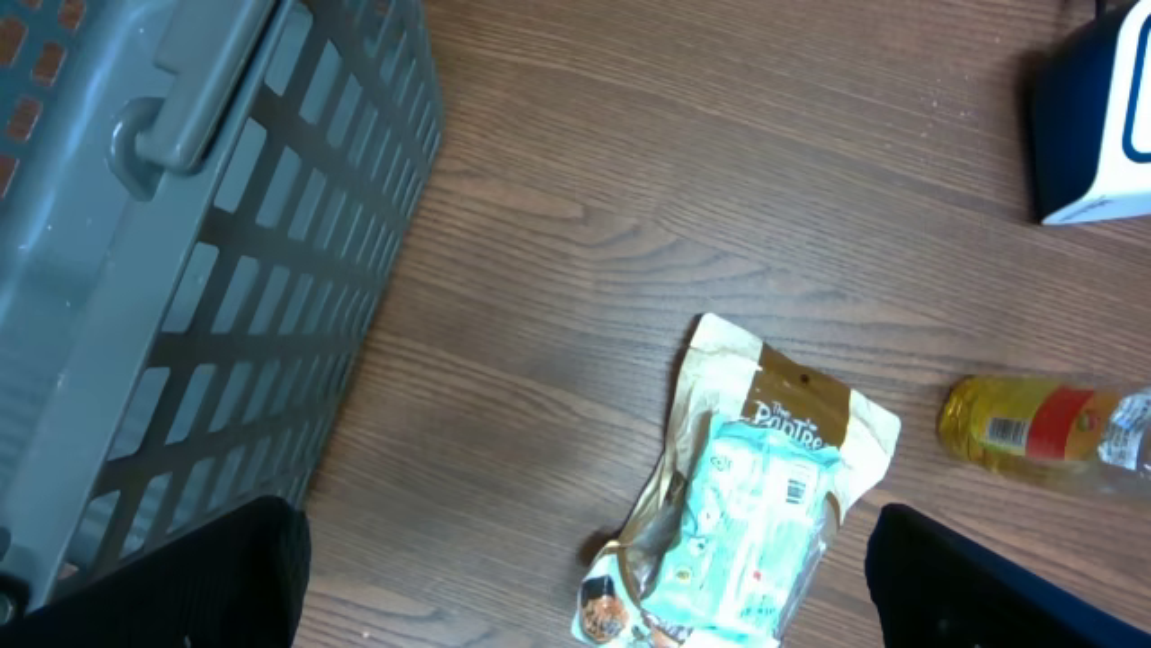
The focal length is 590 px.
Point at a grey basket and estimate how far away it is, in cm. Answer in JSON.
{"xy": [222, 135], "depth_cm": 14.0}
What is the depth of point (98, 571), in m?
0.170
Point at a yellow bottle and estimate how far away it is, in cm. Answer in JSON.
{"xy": [1052, 432], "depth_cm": 31.2}
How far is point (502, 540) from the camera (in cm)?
38.7
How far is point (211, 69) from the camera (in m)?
0.130
